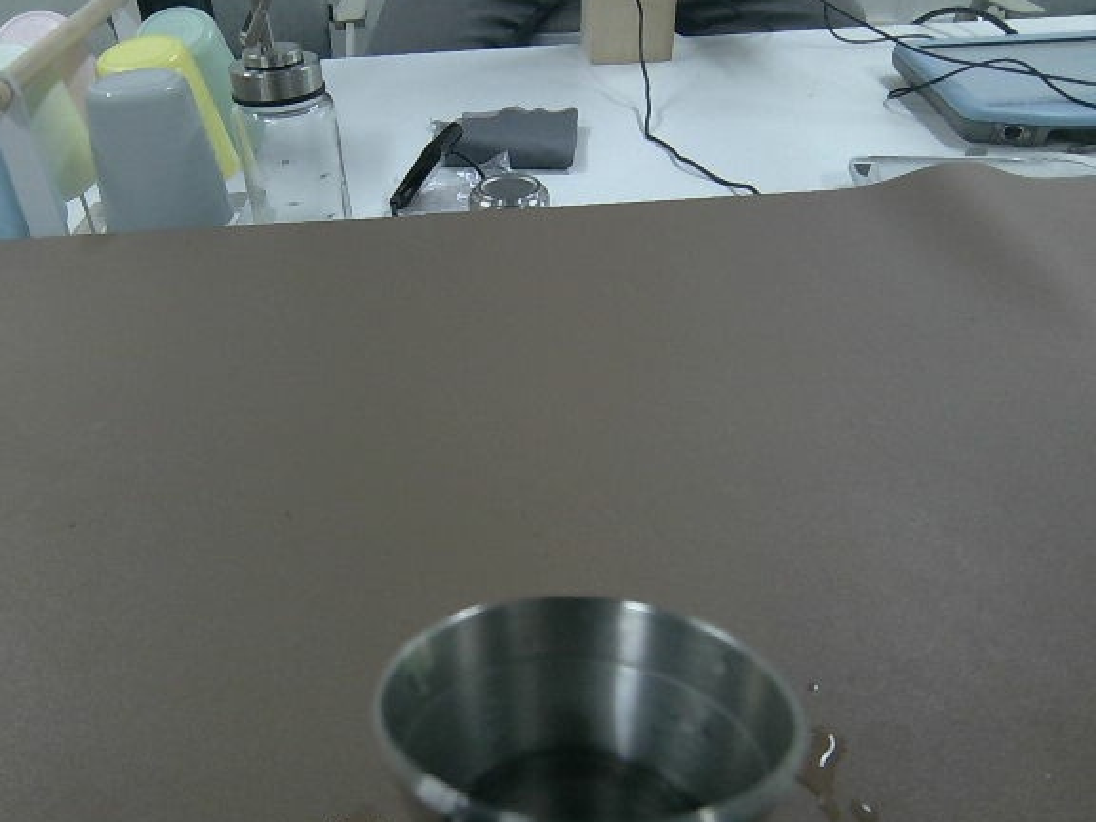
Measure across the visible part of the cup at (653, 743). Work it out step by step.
Real size ≈ 10.4 cm
Edge pixels: (385, 743), (807, 743)
Size in the image = 807 − 385 = 422 px
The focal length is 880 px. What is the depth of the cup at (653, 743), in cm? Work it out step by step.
Distance from the camera = focal length × real size / size in the image = 880 × 10.4 / 422 = 21.7 cm
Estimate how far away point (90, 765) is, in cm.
22.3
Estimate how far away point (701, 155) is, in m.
0.787
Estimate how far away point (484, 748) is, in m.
0.224
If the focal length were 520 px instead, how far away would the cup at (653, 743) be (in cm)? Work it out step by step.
Distance from the camera = focal length × real size / size in the image = 520 × 10.4 / 422 = 12.8 cm
